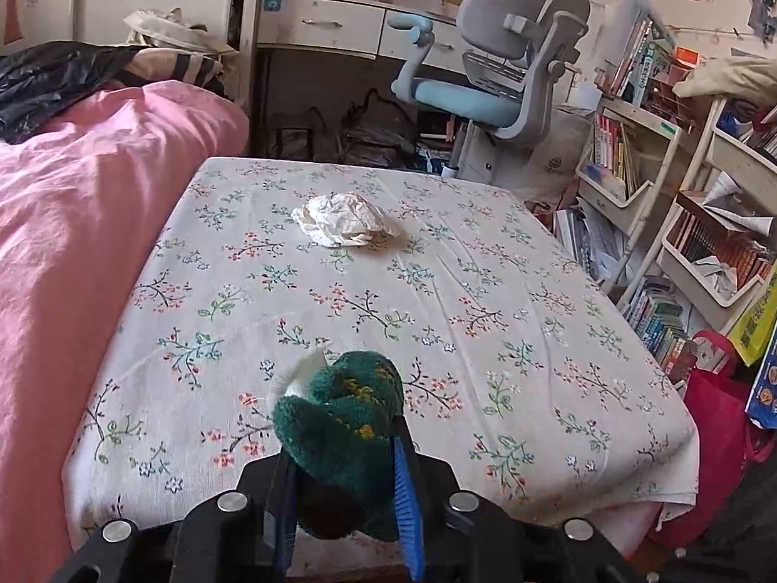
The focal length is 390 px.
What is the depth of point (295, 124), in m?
1.53
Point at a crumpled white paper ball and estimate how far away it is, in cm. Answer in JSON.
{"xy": [341, 219], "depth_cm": 36.3}
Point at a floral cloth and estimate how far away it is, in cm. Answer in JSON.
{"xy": [470, 313], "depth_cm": 32.9}
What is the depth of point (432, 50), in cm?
107.3
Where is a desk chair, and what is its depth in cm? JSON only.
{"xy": [495, 81], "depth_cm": 77.7}
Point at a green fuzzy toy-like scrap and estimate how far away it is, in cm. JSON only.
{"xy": [341, 419], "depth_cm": 10.3}
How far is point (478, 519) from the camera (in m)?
0.07
